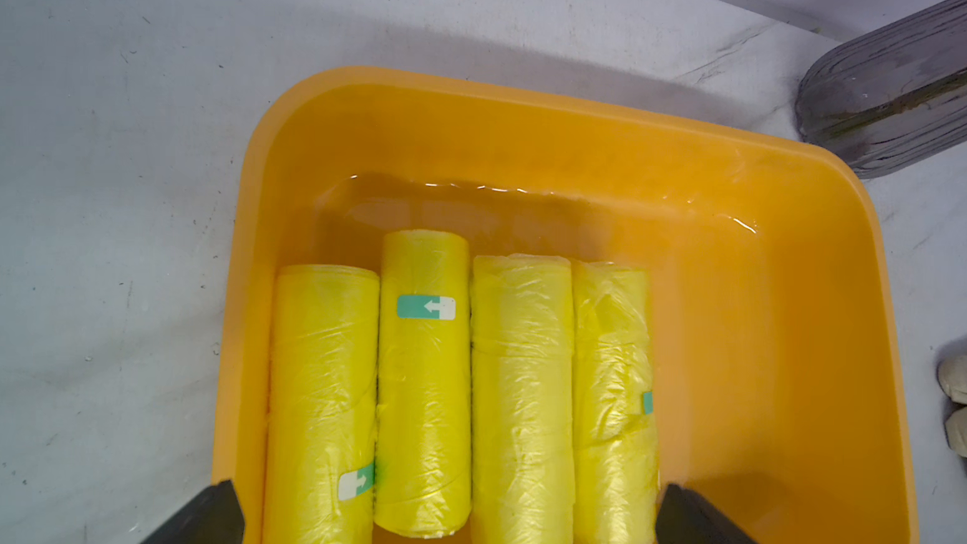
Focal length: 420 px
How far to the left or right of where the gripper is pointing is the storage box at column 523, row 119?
2.7cm right to line up with the storage box at column 523, row 119.
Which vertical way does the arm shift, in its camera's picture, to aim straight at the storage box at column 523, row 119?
Up, toward the storage box at column 523, row 119.
